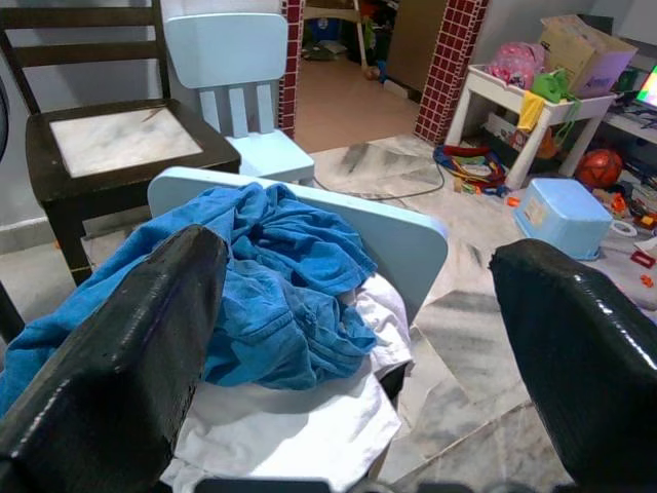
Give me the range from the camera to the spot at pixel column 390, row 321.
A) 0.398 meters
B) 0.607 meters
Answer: A
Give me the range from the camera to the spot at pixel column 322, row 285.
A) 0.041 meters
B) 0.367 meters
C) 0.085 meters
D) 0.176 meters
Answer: B
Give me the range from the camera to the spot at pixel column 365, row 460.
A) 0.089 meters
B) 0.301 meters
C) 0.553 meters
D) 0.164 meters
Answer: B
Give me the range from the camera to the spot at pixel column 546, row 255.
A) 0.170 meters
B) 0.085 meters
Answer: B
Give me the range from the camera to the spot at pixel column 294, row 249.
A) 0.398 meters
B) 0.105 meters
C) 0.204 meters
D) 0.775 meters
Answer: A
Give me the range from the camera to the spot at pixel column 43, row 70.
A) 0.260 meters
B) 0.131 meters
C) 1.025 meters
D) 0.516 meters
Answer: C
